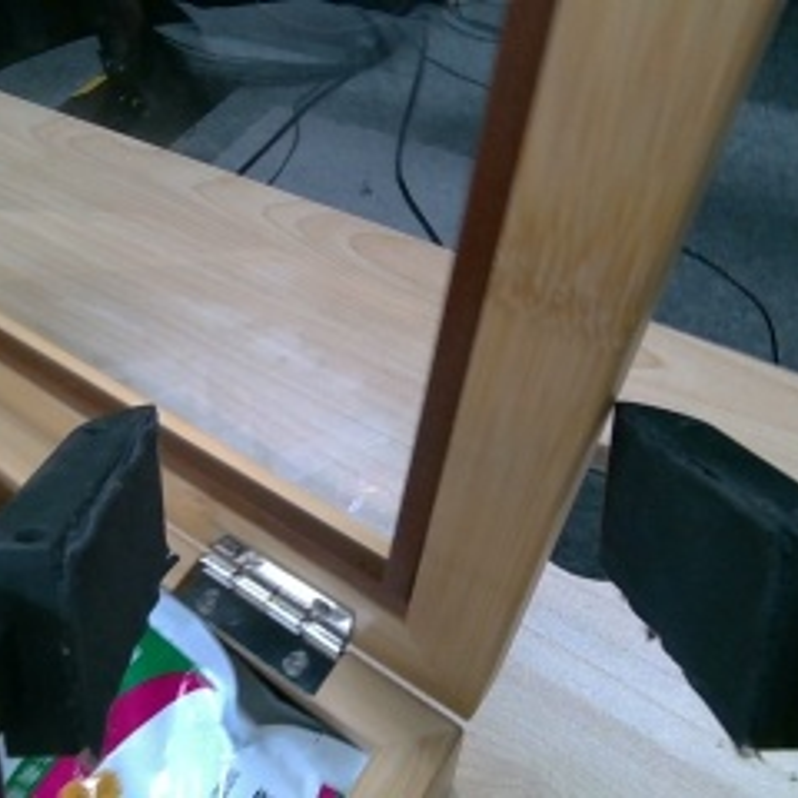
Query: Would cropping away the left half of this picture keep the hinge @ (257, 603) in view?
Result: No
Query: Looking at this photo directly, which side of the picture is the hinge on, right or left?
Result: Left
